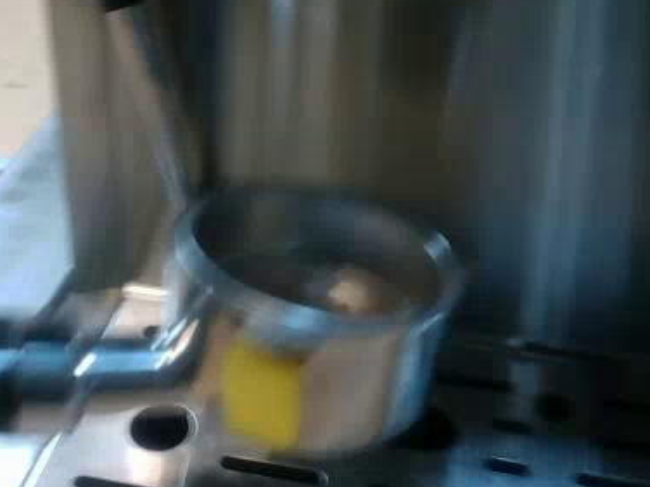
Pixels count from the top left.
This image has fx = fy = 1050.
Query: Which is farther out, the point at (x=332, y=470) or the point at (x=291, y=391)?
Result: The point at (x=332, y=470)
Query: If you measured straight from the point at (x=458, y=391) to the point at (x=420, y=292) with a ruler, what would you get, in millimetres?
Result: 97mm
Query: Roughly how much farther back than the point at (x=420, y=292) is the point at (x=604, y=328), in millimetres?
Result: 99mm
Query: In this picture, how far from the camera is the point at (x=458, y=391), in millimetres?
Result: 316mm
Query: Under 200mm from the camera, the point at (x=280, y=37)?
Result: No
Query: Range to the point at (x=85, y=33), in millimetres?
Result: 308mm
